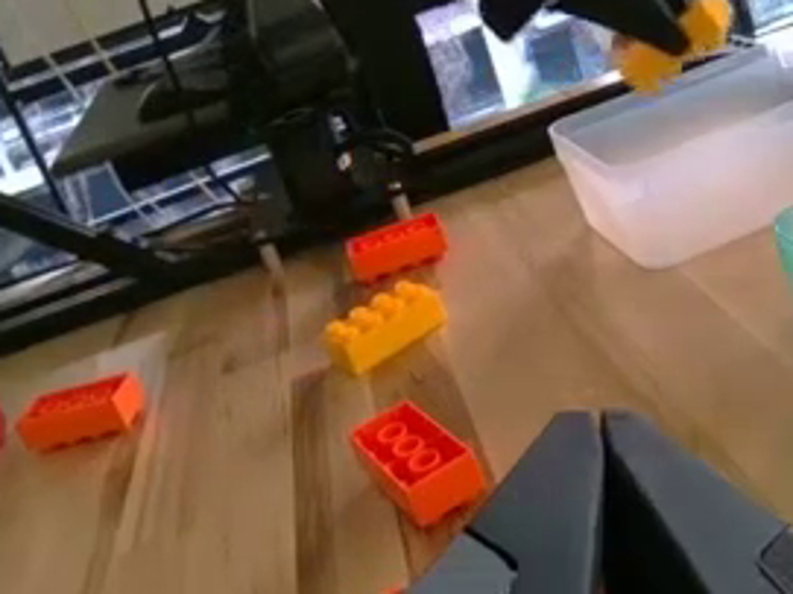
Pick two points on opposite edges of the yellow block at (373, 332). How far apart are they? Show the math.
Physical span ≈ 6.9 cm
Edges: (330, 357), (437, 296)
Span in the image = √((437 - 330)² + (357 - 296)²) = 123 px
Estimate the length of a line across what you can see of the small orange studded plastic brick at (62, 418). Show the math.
Physical span ≈ 7.3 cm
Edges: (18, 430), (142, 398)
Span in the image = √((142 - 18)² + (430 - 398)²) = 128 px
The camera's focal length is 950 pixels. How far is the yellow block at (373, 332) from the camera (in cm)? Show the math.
Depth = focal length · physical span / span in the image = 950 · 6.9 / 123 = 53.3 cm
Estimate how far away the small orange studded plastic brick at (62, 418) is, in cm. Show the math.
Depth = focal length · physical span / span in the image = 950 · 7.3 / 128 = 54.2 cm
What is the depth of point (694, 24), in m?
0.52
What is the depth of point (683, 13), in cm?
52.4
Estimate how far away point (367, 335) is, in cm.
52.5
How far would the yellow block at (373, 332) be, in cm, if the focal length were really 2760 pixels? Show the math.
Depth = focal length · physical span / span in the image = 2760 · 6.9 / 123 = 154.8 cm
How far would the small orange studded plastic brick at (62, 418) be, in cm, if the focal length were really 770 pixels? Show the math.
Depth = focal length · physical span / span in the image = 770 · 7.3 / 128 = 43.9 cm
